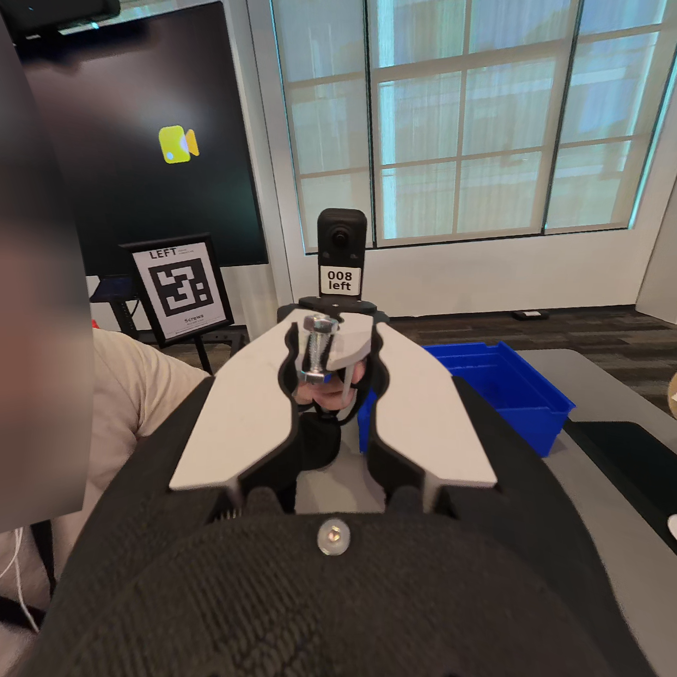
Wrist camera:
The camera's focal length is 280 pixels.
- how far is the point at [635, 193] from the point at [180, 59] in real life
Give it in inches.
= 135.3
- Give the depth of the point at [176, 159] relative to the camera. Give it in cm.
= 128.8
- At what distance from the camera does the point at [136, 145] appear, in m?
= 1.279
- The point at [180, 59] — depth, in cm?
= 114.2
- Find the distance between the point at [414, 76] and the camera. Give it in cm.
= 228.8
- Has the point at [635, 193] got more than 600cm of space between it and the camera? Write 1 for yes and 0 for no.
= 0
